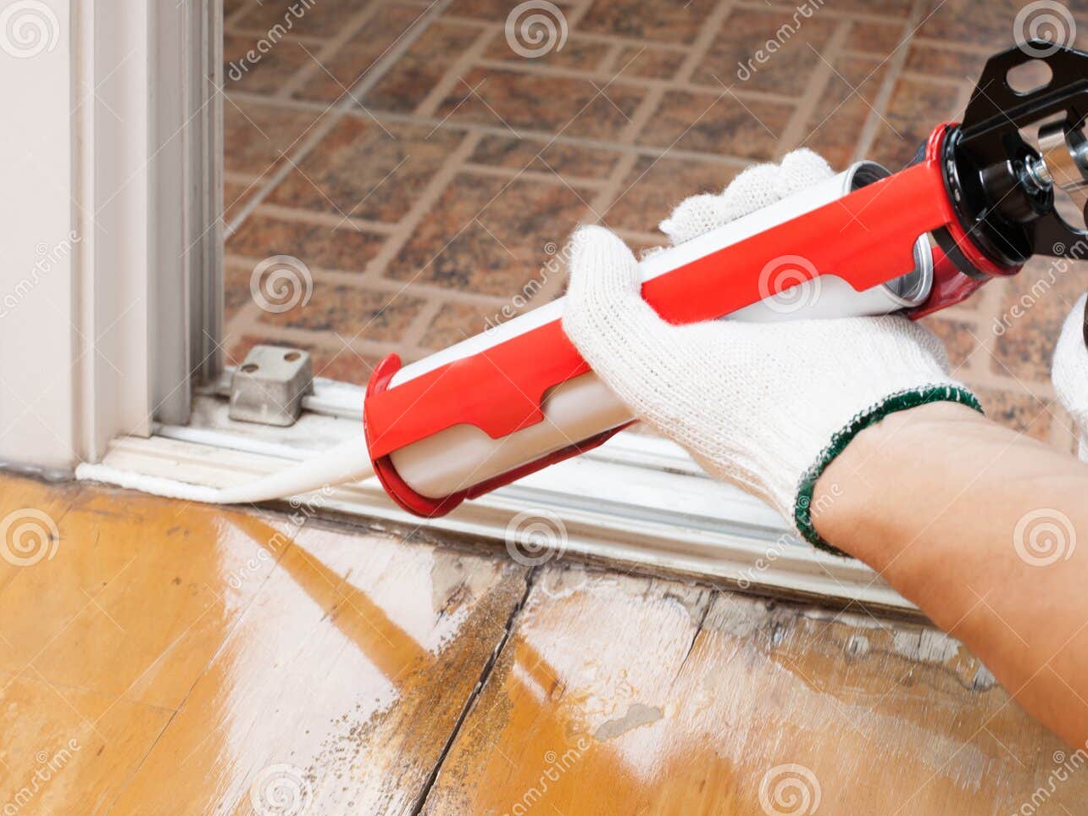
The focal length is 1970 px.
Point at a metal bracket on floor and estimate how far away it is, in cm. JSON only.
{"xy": [270, 385], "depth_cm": 84.1}
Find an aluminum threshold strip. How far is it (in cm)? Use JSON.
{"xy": [534, 503], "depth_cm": 79.8}
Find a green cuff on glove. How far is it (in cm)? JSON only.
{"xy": [852, 433], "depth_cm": 61.2}
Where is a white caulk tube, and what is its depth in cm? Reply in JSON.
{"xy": [585, 390], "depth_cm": 69.5}
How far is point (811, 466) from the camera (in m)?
0.610
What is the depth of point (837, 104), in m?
1.190
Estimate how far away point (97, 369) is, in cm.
80.7
